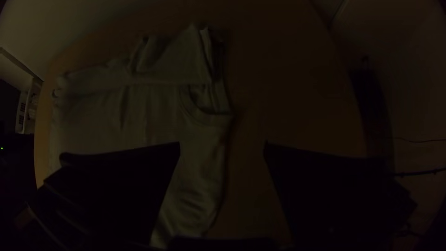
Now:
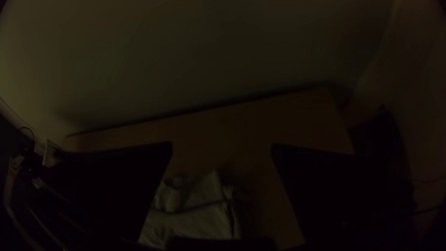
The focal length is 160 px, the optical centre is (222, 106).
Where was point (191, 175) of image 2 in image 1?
[169, 36]
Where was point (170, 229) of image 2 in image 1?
[138, 91]
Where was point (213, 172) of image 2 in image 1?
[191, 28]
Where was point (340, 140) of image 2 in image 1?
[314, 22]
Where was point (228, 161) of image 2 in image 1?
[206, 22]
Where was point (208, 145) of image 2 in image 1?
[189, 14]
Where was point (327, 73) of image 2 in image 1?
out of view
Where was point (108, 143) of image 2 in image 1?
[94, 39]
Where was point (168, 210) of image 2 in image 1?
[140, 67]
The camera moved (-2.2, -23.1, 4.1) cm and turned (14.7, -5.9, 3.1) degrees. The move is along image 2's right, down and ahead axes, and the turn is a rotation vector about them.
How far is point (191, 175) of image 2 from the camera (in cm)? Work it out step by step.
Match in image 1: (169, 36)
Lens distortion: too large to triangulate
Estimated depth ≈ 34.7 cm
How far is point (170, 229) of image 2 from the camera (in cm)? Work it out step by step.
Match in image 1: (138, 91)
Lens distortion: too large to triangulate
Estimated depth ≈ 27.5 cm
